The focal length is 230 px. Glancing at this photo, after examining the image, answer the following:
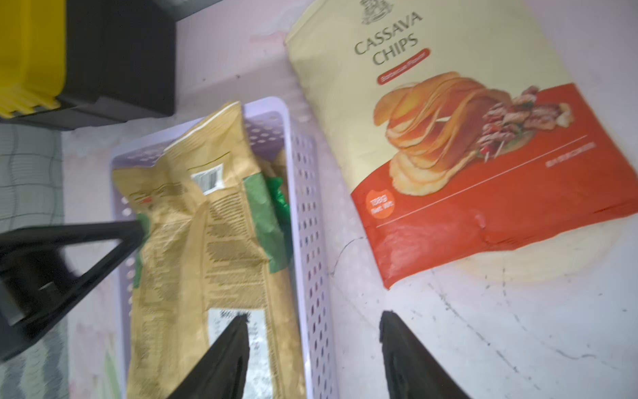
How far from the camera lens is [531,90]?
0.18 m

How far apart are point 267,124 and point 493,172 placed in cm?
19.3

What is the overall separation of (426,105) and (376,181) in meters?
0.07

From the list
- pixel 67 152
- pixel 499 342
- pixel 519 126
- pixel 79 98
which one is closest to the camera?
pixel 519 126

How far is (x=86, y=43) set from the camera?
239 millimetres

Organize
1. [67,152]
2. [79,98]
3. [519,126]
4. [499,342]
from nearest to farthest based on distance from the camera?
[519,126]
[499,342]
[79,98]
[67,152]

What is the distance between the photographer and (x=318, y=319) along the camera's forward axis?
0.22 m

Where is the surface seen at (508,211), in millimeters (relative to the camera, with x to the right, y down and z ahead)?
(150, 8, 186)

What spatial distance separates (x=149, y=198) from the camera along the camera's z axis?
272mm

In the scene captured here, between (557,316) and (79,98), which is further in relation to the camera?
(79,98)

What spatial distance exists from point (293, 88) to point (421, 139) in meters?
0.16

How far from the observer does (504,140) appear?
0.603 ft

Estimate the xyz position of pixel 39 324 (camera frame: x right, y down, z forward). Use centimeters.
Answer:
(-17.6, 7.3, 13.9)

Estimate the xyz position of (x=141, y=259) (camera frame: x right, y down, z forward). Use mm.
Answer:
(-218, 69, 275)

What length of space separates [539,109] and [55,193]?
83.8cm

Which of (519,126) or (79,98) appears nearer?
(519,126)

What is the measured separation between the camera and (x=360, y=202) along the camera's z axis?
8.92 inches

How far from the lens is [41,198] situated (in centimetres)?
48.3

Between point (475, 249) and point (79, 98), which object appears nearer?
point (475, 249)

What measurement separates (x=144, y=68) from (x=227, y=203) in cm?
23.7

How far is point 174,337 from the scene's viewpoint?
235 mm

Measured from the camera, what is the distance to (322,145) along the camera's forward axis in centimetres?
26.4

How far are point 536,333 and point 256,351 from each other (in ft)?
0.79
